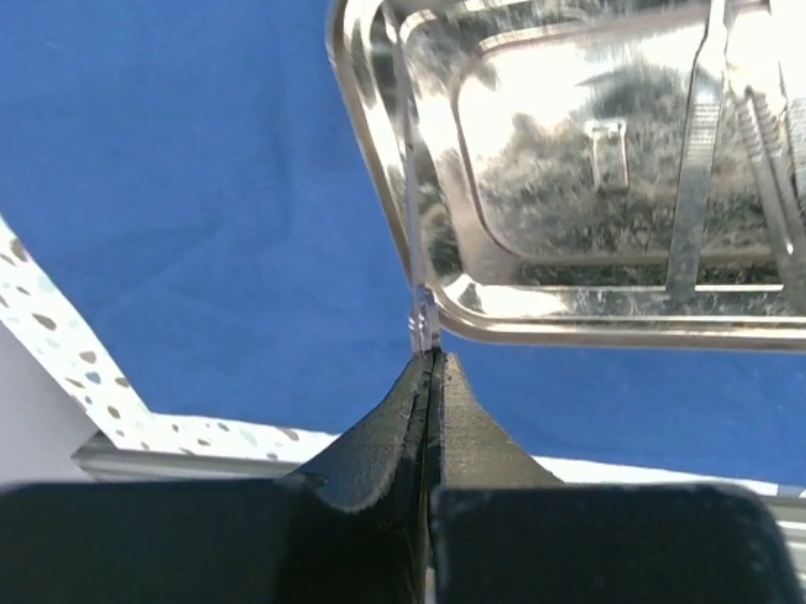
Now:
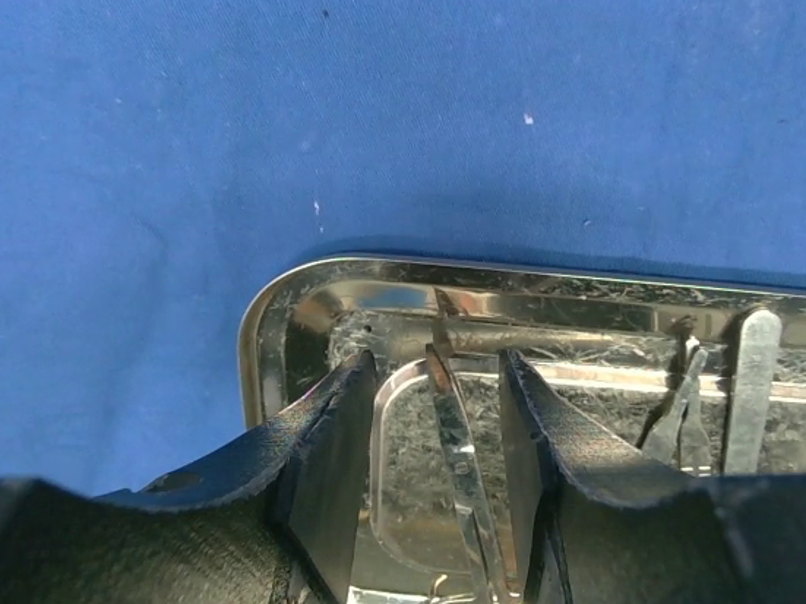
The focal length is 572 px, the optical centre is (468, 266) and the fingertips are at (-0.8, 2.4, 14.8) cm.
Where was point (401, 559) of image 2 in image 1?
[513, 250]
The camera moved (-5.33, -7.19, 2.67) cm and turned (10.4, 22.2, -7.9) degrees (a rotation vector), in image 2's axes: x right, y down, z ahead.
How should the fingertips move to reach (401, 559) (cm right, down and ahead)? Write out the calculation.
Same point in image 1: (513, 250)
Lens distortion: small
Without the rotation = (513, 250) rotated by (-10.4, -22.2, 7.9) degrees = (279, 348)
Disparity in y = 348 − 559 = -211 px
Pixels from centre = 348 − 266 = 82 px
Depth = (focal length × move down − pixels from centre × move ahead) / disparity = (572 × (-7.19) − 82 × 2.67) / (-211) = (-4112.68 − 218.94) / (-211) = -4331.62 / (-211) = 20.5 cm
Right of the camera = (x − centre x) × depth / focal length = (401 − 468) × 20.5 / 572 = -2.4 cm
Down from the camera = (y − centre y) × depth / focal length = (559 − 266) × 20.5 / 572 = 10.5 cm
Offset = (right, down, depth) − fingertips = (-2.4, 10.5, 20.5) − (-0.8, 2.4, 14.8) = (-1.6, 8.1, 5.7) cm
Would closing now pinch that exact spot? no
